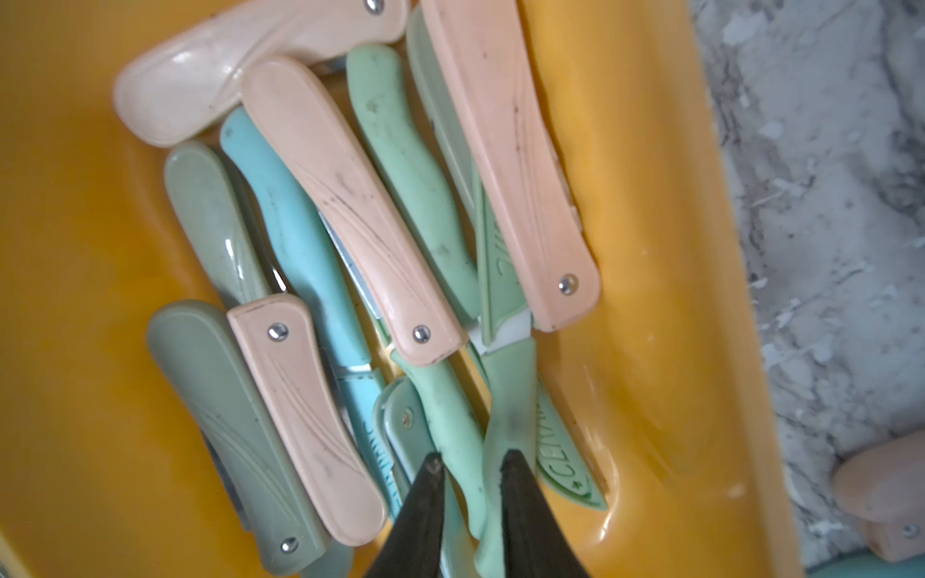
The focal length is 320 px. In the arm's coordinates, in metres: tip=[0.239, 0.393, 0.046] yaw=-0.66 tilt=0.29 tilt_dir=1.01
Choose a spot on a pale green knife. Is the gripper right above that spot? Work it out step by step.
Pale green knife: pixel (454, 414)
Where the gripper would land: (468, 436)
Error right in the image ≈ -0.005 m
Error up in the image ≈ 0.006 m
Image right, in the arm's axes = (cos(yaw), sin(yaw)) = (cos(-0.66), sin(-0.66)) = (0.790, -0.613)
Image up, in the arm's axes = (-sin(yaw), cos(yaw)) = (0.613, 0.790)
Move = error right · image right + error up · image up = -0.005 · (0.790, -0.613) + 0.006 · (0.613, 0.790) = (0.000, 0.008) m
Target = tip + move = (0.239, 0.393) + (0.000, 0.008) = (0.239, 0.401) m
Distance to move = √(0.000² + 0.008²) = 0.008 m
Lined up (within 0.02 m)? 0.008 < 0.02, so yes
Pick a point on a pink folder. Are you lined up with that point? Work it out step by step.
Pink folder: pixel (351, 209)
Where the gripper would land: (468, 436)
Error right in the image ≈ -0.036 m
Error up in the image ≈ 0.071 m
Image right, in the arm's axes = (cos(yaw), sin(yaw)) = (cos(-0.66), sin(-0.66)) = (0.790, -0.613)
Image up, in the arm's axes = (-sin(yaw), cos(yaw)) = (0.613, 0.790)
Move = error right · image right + error up · image up = -0.036 · (0.790, -0.613) + 0.071 · (0.613, 0.790) = (0.015, 0.078) m
Target = tip + move = (0.239, 0.393) + (0.015, 0.078) = (0.254, 0.471) m
Distance to move = √(0.015² + 0.078²) = 0.079 m
Lined up (within 0.02 m)? 0.079 ≥ 0.02, so no
